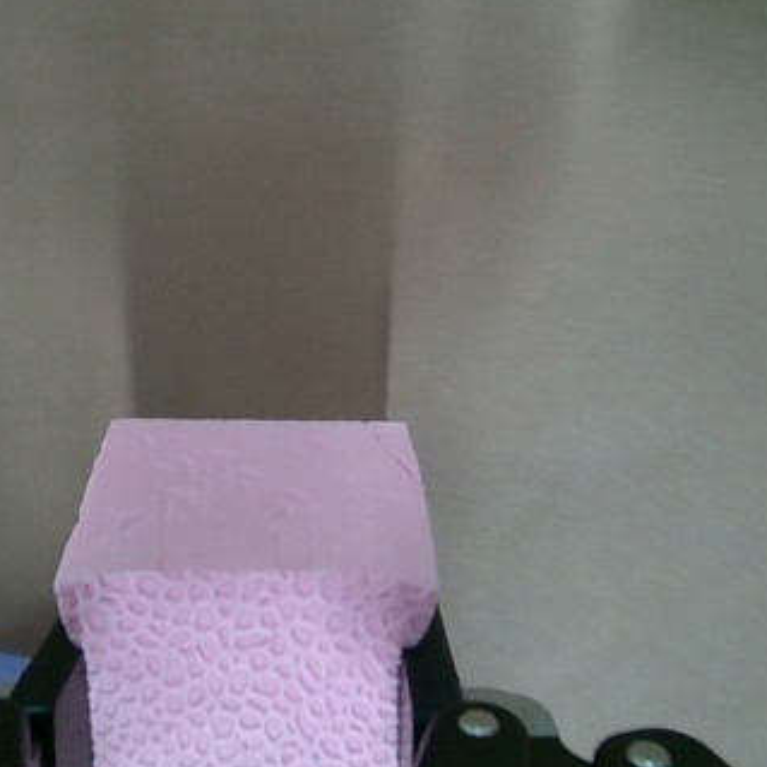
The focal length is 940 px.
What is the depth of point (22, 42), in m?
0.211
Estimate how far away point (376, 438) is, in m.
0.182
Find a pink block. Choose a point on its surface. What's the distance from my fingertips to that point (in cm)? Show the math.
Where the fingertips would meet: pixel (252, 677), depth ≈ 16.4 cm
Pink block: pixel (246, 578), depth ≈ 13.4 cm
Ahead = object depth − fingertip depth = 13.4 − 16.4 = -3.0 cm
Right of the fingertips ≈ 0.1 cm
Down from the fingertips ≈ -2.6 cm
Straight-line distance = √(ahead² + right² + down²) = √((-3.0)² + 0.1² + (-2.6)²) = 4.0 cm
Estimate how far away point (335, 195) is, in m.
0.211
